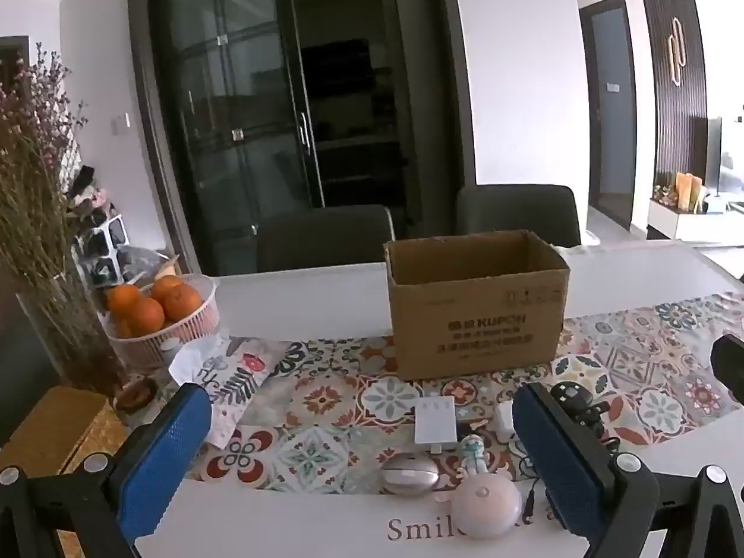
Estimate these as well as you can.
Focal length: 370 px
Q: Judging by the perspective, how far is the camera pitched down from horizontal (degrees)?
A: 27
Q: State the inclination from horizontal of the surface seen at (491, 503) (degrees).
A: 7
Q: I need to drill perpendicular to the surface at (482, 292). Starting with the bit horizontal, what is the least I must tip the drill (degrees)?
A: 1
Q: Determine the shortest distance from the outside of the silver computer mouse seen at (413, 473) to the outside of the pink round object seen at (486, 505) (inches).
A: 1.1
